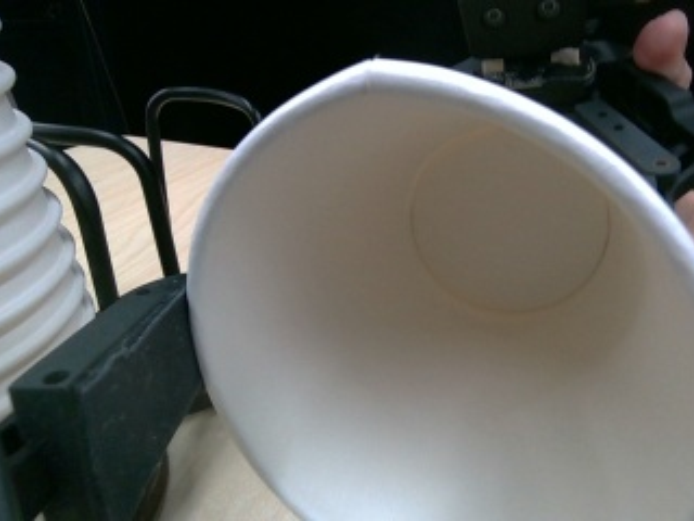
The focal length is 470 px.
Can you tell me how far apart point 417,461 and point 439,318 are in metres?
0.03

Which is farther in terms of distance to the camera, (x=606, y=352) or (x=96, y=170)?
(x=96, y=170)

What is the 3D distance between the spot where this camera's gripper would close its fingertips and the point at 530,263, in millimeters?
31

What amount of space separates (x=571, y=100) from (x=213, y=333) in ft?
0.51

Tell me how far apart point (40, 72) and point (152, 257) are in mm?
1456

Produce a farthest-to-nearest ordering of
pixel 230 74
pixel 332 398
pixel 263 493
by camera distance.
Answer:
pixel 230 74, pixel 263 493, pixel 332 398

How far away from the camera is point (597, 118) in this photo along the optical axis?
0.15 m

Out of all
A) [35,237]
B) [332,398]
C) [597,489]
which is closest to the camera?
[597,489]

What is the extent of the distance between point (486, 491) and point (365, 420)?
0.02m

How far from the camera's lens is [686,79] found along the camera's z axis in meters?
0.16

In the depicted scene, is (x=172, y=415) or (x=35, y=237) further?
(x=35, y=237)

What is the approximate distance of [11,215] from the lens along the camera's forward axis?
0.12 m

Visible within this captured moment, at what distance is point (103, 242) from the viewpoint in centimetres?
15.3

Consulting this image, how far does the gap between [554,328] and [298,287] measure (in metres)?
0.05

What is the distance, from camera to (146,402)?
0.06m

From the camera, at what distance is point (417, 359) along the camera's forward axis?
0.09 metres

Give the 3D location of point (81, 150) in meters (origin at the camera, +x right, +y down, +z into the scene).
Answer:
(-0.311, -0.129, 0.567)

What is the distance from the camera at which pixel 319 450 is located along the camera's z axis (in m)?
0.08

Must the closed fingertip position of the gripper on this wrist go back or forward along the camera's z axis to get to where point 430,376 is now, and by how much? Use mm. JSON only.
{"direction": "back", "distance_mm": 20}

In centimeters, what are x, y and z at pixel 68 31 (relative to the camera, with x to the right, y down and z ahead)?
(-82.6, -68.1, 143.8)

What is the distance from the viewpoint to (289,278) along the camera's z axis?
0.266ft

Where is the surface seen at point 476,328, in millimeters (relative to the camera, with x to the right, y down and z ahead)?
(27, 15, 99)

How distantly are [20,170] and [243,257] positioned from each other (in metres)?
0.09

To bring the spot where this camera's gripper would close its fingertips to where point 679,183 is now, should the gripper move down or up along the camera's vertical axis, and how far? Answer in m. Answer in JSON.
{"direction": "up", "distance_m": 0.030}

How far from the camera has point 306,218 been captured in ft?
0.25

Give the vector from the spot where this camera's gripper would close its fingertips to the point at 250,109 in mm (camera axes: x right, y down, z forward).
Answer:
(-63, -81, 121)

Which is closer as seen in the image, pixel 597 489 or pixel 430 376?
pixel 597 489
